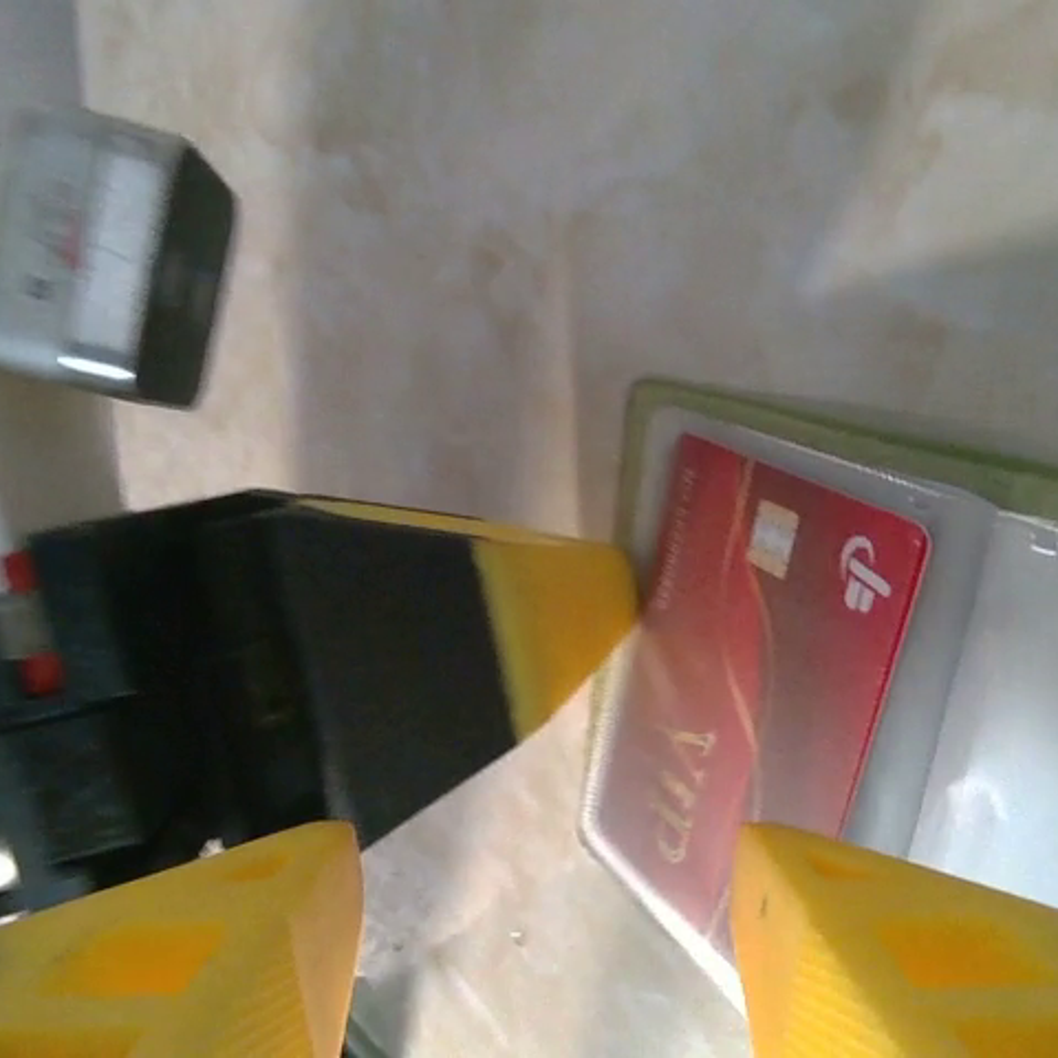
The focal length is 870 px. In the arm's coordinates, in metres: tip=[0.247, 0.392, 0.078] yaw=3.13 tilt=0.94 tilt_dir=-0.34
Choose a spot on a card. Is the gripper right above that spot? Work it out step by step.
Card: at (787, 640)
Spot straight below the gripper: (855, 730)
Gap right in the image ~ -0.013 m
Gap up in the image ~ 0.010 m
Image right, in the arm's axes = (cos(yaw), sin(yaw)) = (cos(3.13), sin(3.13)) = (-1.000, 0.012)
Image up, in the arm's axes = (-sin(yaw), cos(yaw)) = (-0.012, -1.000)
Move = gap right * image right + gap up * image up = -0.013 * (-1.000, 0.012) + 0.010 * (-0.012, -1.000) = (0.013, -0.010) m
Target = tip + move = (0.247, 0.392) + (0.013, -0.010) = (0.260, 0.382) m
Length of the move = sqrt(0.013**2 + (-0.010)**2) = 0.016 m
Lined up (within 0.02 m)? 0.016 < 0.02, so yes
